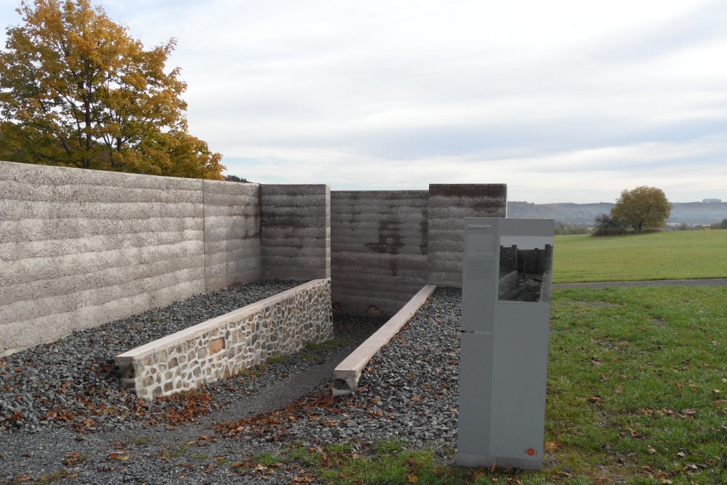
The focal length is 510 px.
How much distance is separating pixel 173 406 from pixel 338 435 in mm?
3011

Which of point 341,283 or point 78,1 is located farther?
point 78,1

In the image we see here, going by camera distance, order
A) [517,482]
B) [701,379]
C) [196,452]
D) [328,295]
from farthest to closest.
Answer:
[328,295]
[701,379]
[196,452]
[517,482]

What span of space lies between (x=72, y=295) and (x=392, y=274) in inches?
331

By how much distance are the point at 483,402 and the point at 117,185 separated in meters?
7.52

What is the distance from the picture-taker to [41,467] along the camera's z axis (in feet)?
16.0

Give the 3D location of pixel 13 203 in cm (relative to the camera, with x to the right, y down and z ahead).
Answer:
(-502, -56, 733)

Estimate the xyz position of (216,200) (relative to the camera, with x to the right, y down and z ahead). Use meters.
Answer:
(-3.46, -0.99, 12.01)

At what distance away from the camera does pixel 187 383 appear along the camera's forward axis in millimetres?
7859

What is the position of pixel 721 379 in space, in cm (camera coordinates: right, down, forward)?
(480, 184, 686)

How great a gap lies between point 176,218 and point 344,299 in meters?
6.08

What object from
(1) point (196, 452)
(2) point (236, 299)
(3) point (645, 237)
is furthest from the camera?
(3) point (645, 237)

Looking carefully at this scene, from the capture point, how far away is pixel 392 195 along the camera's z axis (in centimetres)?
1430

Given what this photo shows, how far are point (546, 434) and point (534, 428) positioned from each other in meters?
1.19

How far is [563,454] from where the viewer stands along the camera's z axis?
5.10 meters

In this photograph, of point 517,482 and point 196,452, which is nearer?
point 517,482

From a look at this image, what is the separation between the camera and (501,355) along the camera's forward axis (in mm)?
4613

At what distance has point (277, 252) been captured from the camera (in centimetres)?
1398

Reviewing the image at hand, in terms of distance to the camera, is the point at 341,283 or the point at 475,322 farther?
the point at 341,283

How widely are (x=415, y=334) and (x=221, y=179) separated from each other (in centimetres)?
1507

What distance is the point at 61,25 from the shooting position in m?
17.7

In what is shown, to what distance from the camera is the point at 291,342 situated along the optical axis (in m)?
11.3

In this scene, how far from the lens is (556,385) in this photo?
7.04 meters
